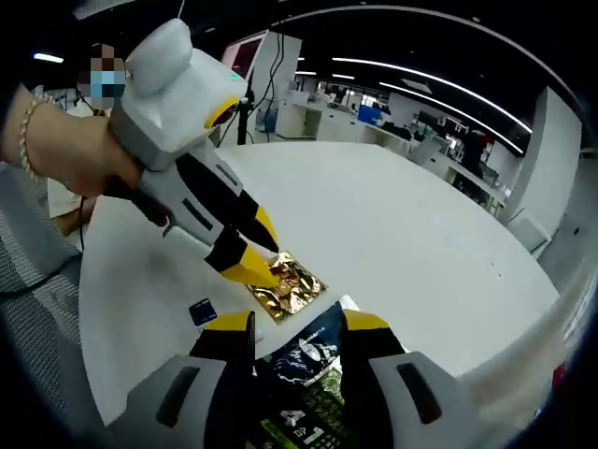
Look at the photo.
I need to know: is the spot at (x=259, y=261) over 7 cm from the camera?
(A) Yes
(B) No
(A)

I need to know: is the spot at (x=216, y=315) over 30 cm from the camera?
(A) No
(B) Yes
(A)

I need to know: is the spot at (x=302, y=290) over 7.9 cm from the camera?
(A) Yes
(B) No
(A)

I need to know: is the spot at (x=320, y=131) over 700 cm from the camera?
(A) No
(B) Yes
(A)

